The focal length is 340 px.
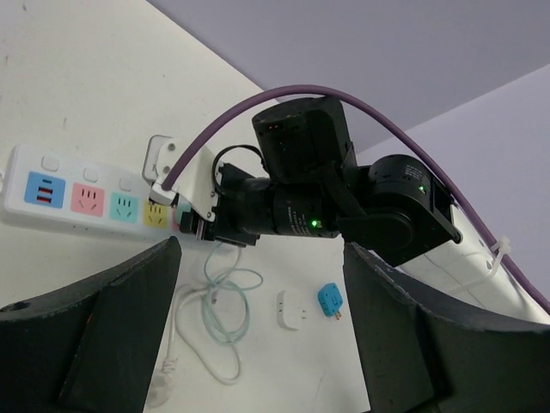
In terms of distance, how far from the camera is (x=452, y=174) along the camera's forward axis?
0.87 metres

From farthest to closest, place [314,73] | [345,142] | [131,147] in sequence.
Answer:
[314,73], [131,147], [345,142]

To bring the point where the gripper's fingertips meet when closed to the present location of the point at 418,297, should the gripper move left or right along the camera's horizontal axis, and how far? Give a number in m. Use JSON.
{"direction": "right", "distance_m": 0.043}

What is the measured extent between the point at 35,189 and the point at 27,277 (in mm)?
88

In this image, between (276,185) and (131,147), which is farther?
(131,147)

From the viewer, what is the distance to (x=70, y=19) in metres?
0.46

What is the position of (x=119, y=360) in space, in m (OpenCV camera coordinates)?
(-0.044, 0.043, 0.094)

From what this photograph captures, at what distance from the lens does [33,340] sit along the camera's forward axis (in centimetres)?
6.1

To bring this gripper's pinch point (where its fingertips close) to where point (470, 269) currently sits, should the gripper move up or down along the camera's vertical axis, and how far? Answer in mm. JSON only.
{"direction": "down", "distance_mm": 30}

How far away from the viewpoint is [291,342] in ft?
1.95

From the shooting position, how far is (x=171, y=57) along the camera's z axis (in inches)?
23.08

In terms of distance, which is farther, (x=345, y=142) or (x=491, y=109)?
(x=491, y=109)

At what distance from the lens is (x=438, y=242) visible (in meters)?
0.25

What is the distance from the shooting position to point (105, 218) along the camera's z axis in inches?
15.01

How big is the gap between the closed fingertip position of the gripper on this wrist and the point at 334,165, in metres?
0.13

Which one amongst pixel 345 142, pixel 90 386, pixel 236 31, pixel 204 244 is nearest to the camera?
pixel 90 386

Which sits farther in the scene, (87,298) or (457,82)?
(457,82)

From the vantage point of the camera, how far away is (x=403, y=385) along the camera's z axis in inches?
3.22

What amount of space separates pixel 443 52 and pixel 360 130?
29.6 cm

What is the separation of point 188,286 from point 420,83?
71.1 cm

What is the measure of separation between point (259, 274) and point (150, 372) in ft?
1.54

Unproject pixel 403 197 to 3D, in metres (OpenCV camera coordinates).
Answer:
(0.092, -0.008, 0.239)

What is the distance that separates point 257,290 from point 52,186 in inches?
13.45

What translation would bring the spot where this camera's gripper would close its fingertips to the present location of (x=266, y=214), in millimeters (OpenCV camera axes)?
(0, -12, 155)

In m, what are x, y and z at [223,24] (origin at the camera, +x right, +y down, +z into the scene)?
(-0.097, -0.351, 0.637)

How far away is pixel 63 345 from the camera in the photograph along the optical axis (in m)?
0.07

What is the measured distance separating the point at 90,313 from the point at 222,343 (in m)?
0.44
